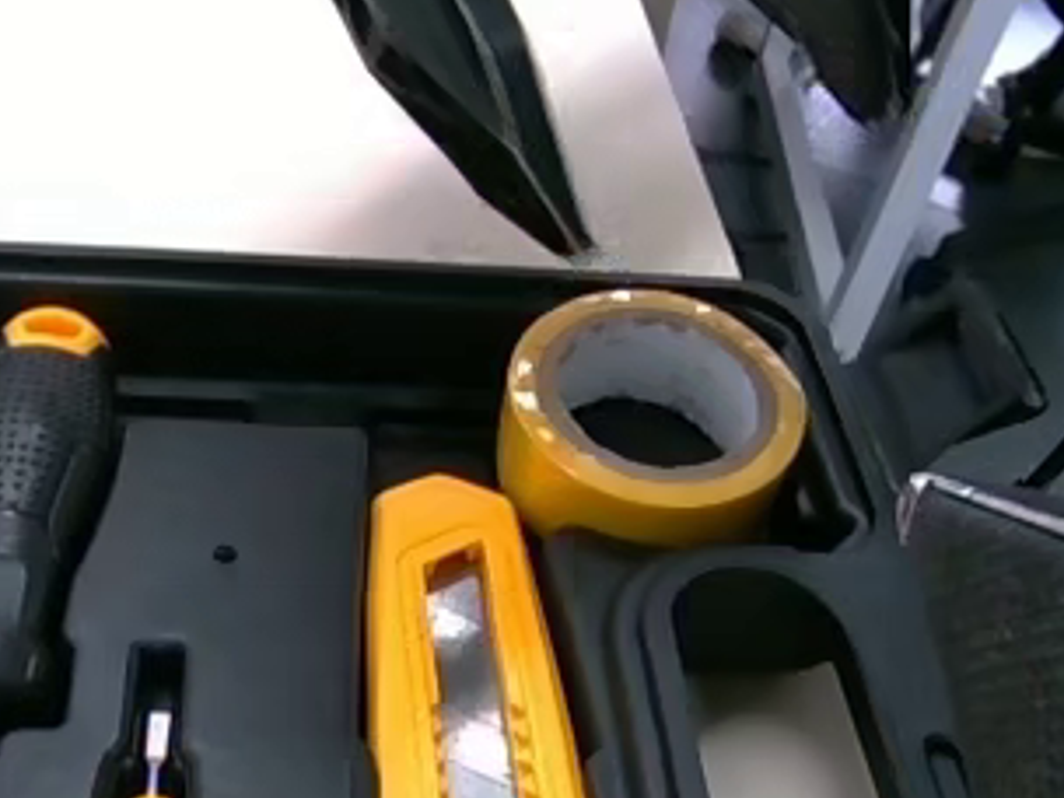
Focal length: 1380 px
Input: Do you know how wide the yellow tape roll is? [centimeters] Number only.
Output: 4.6
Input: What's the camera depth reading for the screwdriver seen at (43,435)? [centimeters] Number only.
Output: 21.6
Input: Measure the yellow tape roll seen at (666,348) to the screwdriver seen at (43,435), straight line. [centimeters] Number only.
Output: 10.3
